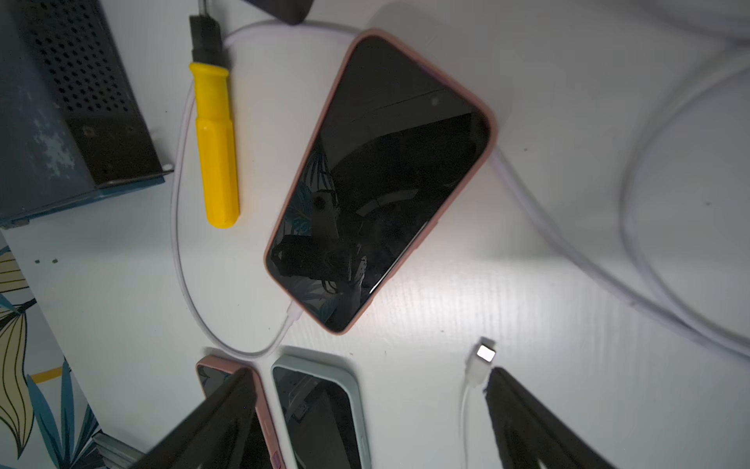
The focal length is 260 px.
The off-center distance of the pink-cased phone at (225,365) from the gripper centerline is 135 millimetres to the left.
The distance from the fingertips to the yellow-handled screwdriver is 155 millimetres.
The along-axis distance from the fingertips to the pink-cased phone at (225,365) works out to 102 millimetres.
